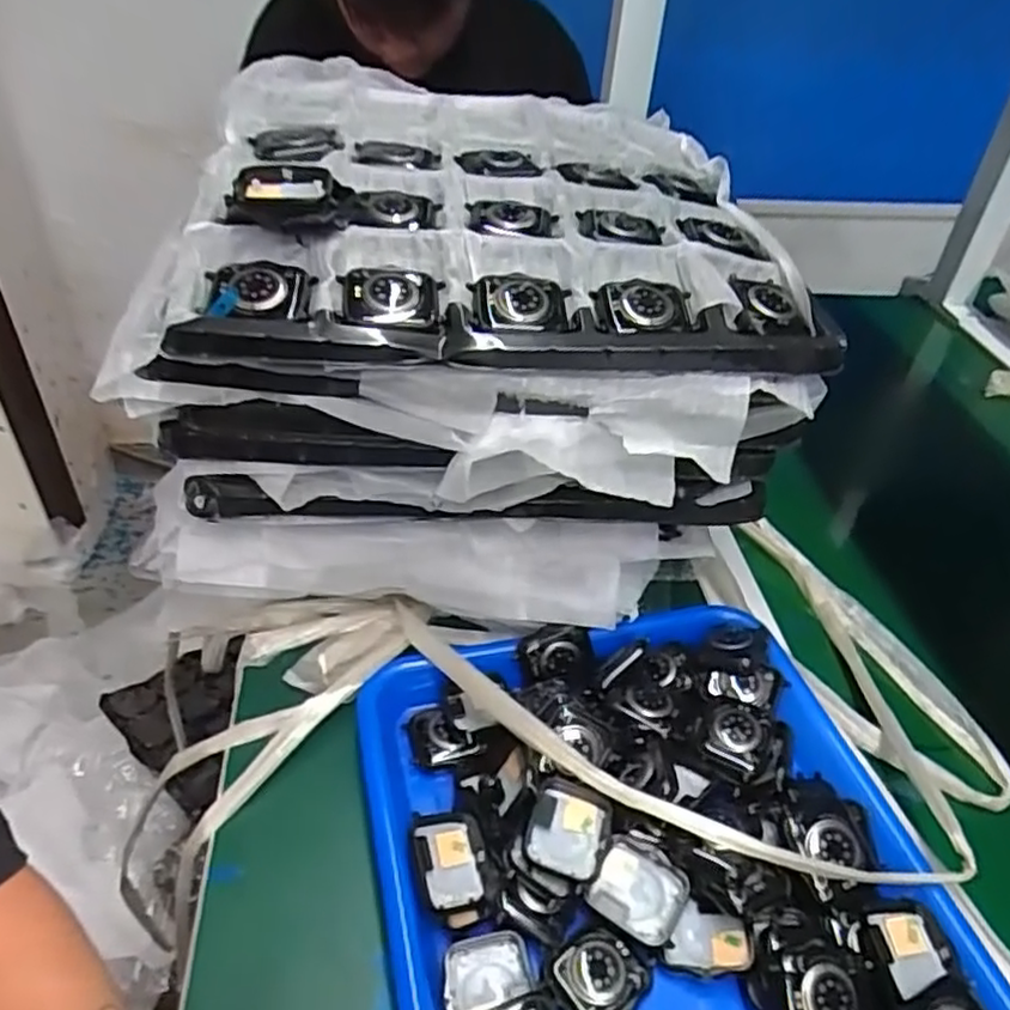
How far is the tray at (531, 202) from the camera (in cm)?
46.1
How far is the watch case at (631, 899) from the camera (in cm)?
36.5
